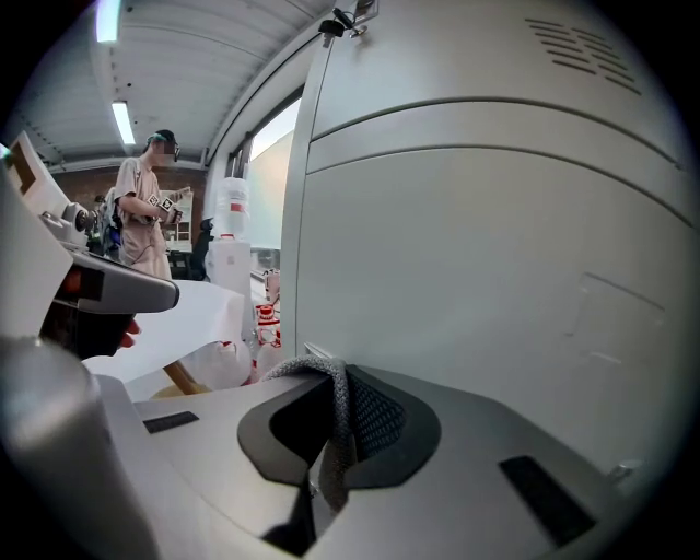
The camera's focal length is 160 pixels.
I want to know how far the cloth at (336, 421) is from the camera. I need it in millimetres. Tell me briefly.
It's roughly 84 millimetres from the lens.
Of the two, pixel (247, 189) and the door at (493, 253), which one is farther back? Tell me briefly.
pixel (247, 189)
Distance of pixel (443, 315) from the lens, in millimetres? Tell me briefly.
72 millimetres, roughly.
